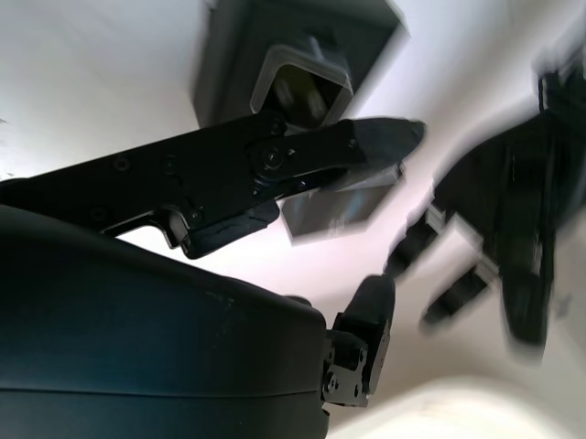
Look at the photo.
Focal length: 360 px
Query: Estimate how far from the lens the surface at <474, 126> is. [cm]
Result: 36.4 cm.
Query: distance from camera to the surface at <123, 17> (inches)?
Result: 6.4 in.
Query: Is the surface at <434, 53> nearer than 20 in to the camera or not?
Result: Yes.
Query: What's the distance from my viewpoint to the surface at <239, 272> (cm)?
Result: 47.7 cm.
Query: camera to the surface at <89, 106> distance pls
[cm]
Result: 19.6 cm.
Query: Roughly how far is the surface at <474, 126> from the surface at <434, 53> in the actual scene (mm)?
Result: 140 mm.
